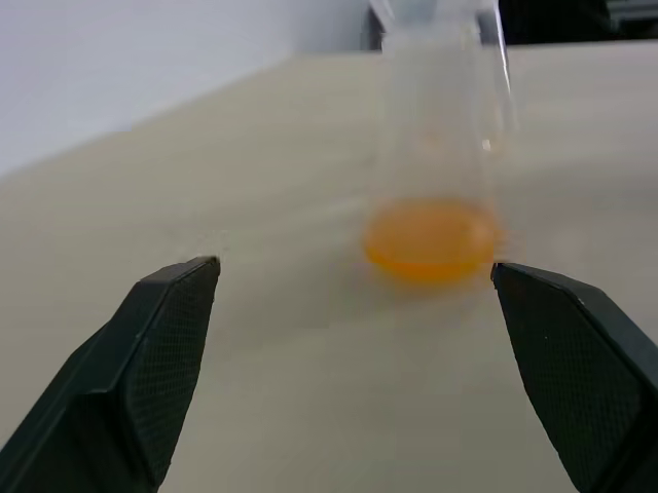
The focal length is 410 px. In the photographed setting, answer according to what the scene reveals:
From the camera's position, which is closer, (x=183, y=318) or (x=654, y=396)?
(x=654, y=396)

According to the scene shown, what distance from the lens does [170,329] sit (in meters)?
0.071

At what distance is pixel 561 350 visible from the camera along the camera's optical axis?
0.073 m

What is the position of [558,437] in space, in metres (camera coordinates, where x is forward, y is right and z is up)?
(0.073, 0.042, -0.035)

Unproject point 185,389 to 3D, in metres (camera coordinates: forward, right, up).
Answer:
(0.077, -0.027, -0.027)

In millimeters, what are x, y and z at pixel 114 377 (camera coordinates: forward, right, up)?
(56, -30, -18)

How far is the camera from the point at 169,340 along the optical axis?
7.0 centimetres

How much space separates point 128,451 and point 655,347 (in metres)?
0.083

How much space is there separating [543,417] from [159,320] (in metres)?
0.074

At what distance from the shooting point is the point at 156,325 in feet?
0.215

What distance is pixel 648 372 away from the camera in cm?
5.8

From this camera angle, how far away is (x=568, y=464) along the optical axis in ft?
0.233

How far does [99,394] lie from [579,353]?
7.5cm

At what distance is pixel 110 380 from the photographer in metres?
0.056

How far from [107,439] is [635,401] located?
0.250 ft

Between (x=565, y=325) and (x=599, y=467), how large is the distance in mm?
23

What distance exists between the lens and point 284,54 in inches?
33.09

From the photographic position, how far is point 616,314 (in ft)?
0.224
